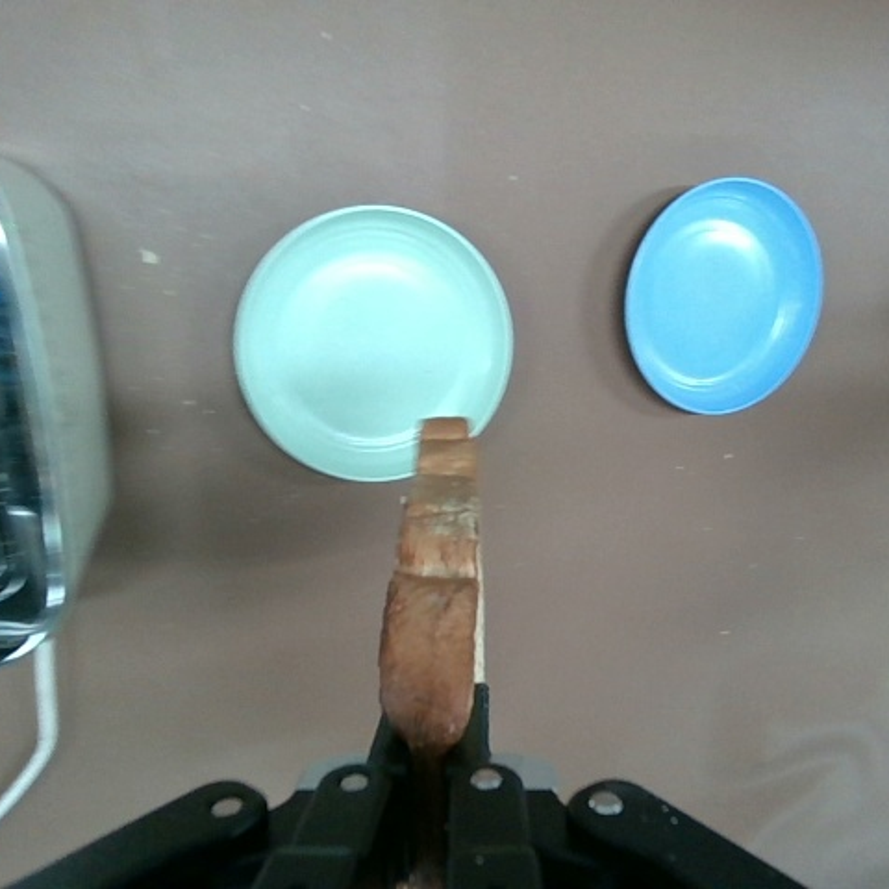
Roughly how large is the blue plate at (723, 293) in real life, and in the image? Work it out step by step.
Physical size ≈ 19.9 cm
Edge pixels: (724, 178), (724, 413)
Size in pixels = 413 - 178 = 235 px
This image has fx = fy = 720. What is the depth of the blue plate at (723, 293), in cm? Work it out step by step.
Depth = focal length · physical size / size in pixels = 720 · 19.9 / 235 = 61.0 cm
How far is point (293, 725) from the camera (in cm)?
59.7
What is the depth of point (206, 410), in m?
0.511
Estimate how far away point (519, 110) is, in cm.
53.3
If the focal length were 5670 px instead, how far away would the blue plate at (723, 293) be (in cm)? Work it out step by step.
Depth = focal length · physical size / size in pixels = 5670 · 19.9 / 235 = 480.1 cm
